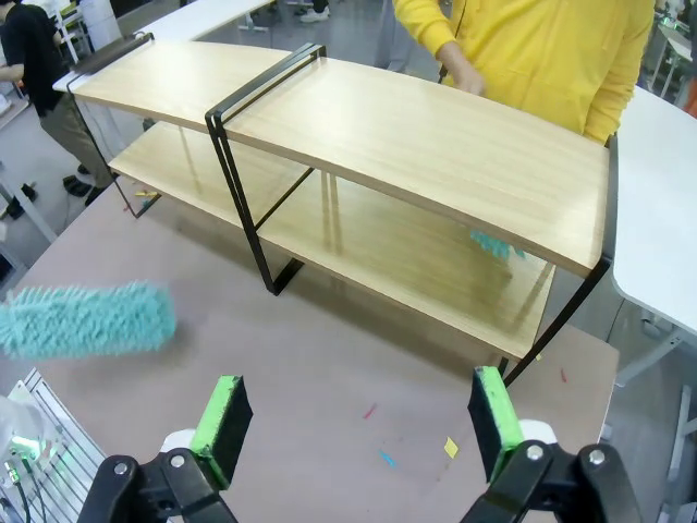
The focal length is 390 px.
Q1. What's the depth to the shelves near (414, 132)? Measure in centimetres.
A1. Roughly 37.5 centimetres.

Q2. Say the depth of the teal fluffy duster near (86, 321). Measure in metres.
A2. Roughly 0.472 metres from the viewpoint.

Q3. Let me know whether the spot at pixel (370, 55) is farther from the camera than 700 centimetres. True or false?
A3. False.

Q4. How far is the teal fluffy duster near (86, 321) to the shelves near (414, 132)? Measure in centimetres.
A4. The distance is about 49.9 centimetres.

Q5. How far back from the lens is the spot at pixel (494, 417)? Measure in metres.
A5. Approximately 0.105 metres.

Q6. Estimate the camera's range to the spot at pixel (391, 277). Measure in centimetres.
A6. About 49.4 centimetres from the camera.

